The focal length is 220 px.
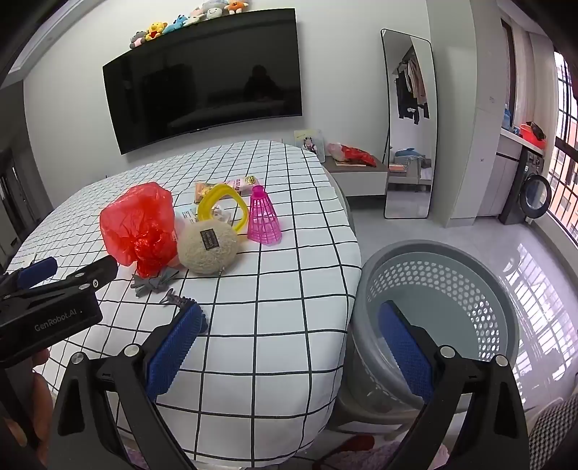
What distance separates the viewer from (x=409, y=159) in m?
1.33

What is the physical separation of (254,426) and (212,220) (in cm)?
22.0

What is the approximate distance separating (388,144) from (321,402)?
1.61m

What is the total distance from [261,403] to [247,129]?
153.6 centimetres

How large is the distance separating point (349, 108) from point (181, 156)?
45.33 inches

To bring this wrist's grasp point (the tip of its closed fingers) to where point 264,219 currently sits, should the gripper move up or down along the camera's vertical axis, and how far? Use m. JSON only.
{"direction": "up", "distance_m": 0.070}

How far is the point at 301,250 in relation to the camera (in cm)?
27.1

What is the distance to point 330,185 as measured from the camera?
0.40 meters

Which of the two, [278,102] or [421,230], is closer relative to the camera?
[278,102]

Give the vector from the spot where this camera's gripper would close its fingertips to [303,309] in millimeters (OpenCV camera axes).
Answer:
(12, 24, 79)

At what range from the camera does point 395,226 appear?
1476mm

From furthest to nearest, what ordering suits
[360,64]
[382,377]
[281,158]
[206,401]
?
1. [360,64]
2. [281,158]
3. [382,377]
4. [206,401]

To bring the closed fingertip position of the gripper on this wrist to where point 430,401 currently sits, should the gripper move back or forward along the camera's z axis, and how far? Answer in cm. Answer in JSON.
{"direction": "back", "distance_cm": 8.5}

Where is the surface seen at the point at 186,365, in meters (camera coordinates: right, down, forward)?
(-0.094, 0.108, 0.165)

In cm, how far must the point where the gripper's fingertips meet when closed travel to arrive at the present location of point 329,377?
9.2

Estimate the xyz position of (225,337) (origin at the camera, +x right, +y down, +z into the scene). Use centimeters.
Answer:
(-6.1, 8.5, 18.8)

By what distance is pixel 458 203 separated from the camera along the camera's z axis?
128.6cm

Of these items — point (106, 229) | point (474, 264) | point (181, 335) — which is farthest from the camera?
point (474, 264)

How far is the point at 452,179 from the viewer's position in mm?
1247

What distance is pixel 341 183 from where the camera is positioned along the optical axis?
1397mm

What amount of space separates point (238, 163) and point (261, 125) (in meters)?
0.99

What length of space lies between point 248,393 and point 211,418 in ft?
0.13

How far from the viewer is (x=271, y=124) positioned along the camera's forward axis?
132.9 cm

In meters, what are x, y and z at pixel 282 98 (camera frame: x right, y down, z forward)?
(-0.049, -0.935, 1.185)

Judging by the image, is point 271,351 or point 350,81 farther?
point 350,81

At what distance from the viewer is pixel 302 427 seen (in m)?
0.13

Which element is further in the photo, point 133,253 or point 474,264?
point 474,264
